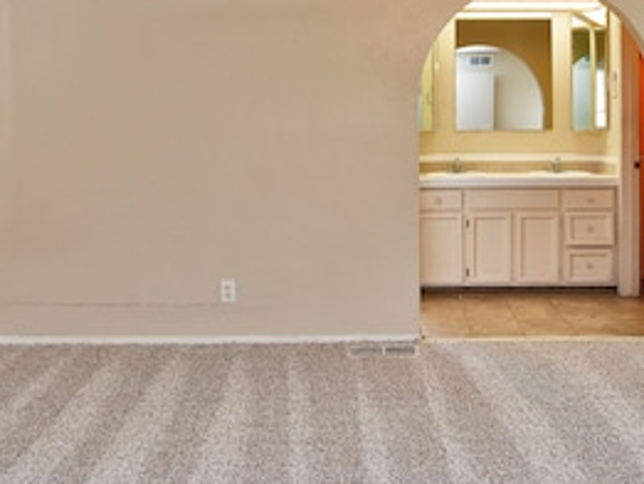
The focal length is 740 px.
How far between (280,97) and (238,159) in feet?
1.33

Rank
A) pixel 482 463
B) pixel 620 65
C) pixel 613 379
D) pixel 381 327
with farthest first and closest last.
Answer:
pixel 620 65 > pixel 381 327 > pixel 613 379 > pixel 482 463

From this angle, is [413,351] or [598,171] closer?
[413,351]

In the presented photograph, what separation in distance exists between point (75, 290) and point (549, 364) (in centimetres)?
253

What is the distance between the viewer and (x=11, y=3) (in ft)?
13.3

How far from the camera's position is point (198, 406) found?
329 cm

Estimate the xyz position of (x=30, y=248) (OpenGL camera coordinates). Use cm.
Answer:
(-155, 0, -424)

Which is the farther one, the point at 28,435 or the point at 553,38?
the point at 553,38

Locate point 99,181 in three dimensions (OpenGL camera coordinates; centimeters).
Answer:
(-118, 35, -415)

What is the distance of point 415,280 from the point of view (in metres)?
4.03

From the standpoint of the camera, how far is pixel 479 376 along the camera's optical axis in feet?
11.5

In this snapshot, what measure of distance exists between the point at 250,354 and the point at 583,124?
126 inches

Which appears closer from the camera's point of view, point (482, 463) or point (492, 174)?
point (482, 463)

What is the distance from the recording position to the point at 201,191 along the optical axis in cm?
409

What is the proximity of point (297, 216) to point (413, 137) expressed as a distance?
76 cm

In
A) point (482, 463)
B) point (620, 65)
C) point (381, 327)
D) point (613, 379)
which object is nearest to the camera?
point (482, 463)

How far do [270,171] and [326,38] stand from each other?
783mm

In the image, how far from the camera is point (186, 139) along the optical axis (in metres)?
4.06

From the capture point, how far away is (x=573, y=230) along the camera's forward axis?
511 centimetres

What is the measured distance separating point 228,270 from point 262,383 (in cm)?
82

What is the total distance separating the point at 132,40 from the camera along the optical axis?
4012 mm

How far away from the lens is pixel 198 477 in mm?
2665

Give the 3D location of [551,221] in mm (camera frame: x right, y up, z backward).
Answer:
(1641, 153, -5114)
